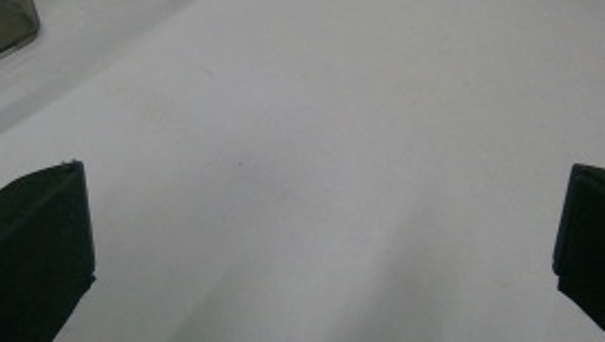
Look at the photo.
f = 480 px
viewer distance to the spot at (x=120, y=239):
136 mm.
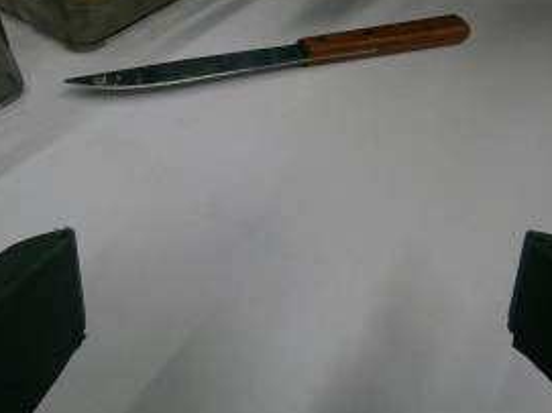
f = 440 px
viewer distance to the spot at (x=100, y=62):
200 mm.
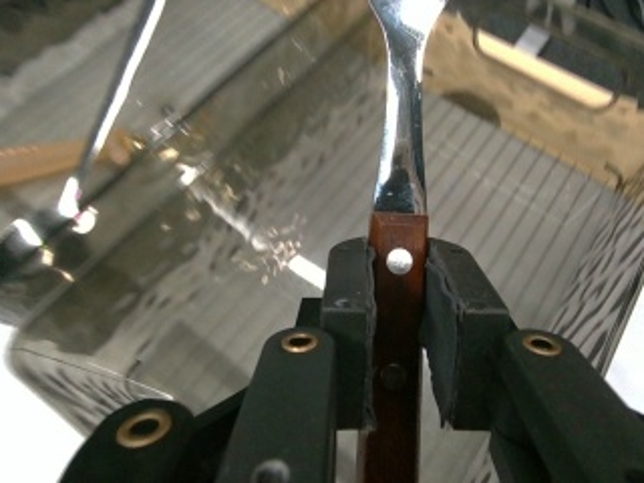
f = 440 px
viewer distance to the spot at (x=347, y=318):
71 mm.
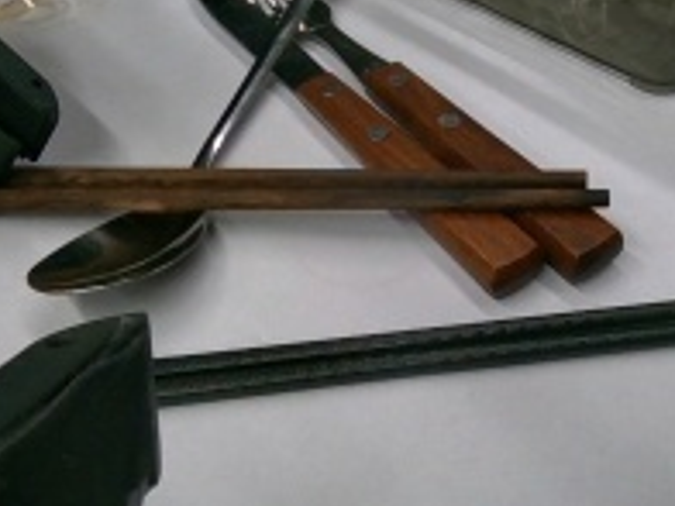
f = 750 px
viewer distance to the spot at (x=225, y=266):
196 mm.
